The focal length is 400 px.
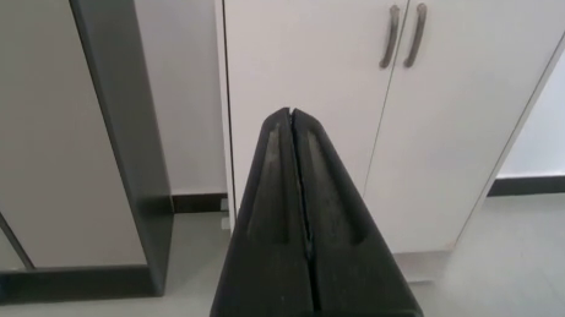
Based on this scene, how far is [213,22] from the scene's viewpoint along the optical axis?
2.447 ft

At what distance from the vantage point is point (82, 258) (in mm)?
761

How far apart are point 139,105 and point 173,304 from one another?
0.45 meters

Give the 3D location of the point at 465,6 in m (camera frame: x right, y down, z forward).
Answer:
(0.224, -0.188, 0.506)

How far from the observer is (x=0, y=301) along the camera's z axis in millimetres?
846

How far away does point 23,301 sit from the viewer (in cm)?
85.4

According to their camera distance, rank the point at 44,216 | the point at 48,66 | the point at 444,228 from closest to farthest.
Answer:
the point at 48,66 → the point at 44,216 → the point at 444,228

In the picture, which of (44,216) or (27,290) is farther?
(27,290)

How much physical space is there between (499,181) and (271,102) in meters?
0.86

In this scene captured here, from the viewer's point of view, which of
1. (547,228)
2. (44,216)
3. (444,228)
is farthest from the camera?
(547,228)

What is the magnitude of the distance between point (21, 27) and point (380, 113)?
485 millimetres

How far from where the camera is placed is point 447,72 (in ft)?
1.87

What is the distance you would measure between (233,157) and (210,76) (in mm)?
267

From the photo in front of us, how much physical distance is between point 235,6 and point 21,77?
290mm

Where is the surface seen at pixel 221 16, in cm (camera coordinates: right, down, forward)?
(-7.4, -16.8, 46.9)

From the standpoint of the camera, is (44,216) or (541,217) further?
(541,217)

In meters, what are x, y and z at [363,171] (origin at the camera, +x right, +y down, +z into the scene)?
(0.133, 0.022, 0.691)

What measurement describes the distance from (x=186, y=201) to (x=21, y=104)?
1.856 feet

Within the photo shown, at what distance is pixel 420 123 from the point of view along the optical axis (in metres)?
0.63

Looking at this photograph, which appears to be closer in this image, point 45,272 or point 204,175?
point 45,272

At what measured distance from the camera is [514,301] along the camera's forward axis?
0.95 meters

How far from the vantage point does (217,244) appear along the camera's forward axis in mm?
989

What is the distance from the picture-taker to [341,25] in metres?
0.50
